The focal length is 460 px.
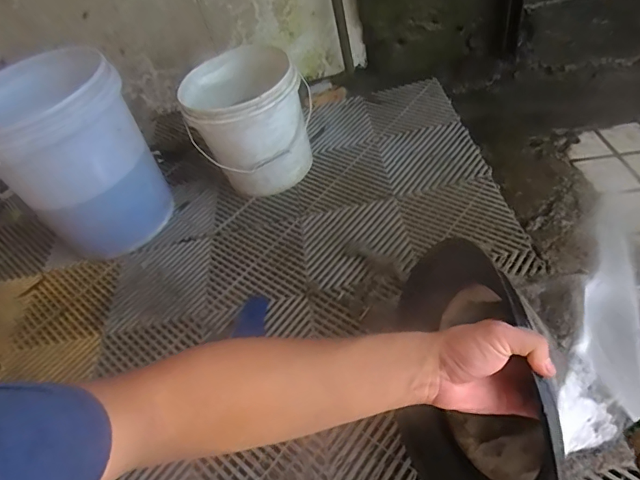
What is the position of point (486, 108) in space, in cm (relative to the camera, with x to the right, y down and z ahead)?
(42.5, -33.6, 116.3)

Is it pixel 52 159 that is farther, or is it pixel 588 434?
pixel 52 159

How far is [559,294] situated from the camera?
49.9 cm

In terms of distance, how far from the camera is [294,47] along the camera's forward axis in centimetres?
127.7

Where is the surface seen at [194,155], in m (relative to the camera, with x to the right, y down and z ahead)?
(-0.342, -0.232, 1.234)

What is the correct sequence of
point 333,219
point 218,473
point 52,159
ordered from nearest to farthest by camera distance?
point 218,473 < point 52,159 < point 333,219

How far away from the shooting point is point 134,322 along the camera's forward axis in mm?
858

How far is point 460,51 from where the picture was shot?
1266 millimetres

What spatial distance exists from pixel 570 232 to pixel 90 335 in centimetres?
92.1

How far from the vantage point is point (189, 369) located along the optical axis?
13.67 inches

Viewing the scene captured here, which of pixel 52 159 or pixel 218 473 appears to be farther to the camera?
pixel 52 159

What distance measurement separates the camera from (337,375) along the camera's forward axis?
0.373 m

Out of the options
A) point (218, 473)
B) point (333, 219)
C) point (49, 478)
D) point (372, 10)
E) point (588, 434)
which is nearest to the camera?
point (49, 478)

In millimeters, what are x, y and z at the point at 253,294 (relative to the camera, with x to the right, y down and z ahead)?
(-125, 102, 856)

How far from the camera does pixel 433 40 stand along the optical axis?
4.097 ft

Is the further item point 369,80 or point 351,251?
point 369,80

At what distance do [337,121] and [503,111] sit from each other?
42.3 cm

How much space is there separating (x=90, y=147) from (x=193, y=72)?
12.42 inches

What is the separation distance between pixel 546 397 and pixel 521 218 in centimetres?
56.6

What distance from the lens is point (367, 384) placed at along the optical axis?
383 mm

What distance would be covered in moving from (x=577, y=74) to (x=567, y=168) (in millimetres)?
438

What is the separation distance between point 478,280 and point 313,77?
0.962 m

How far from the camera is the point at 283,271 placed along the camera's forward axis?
881 millimetres
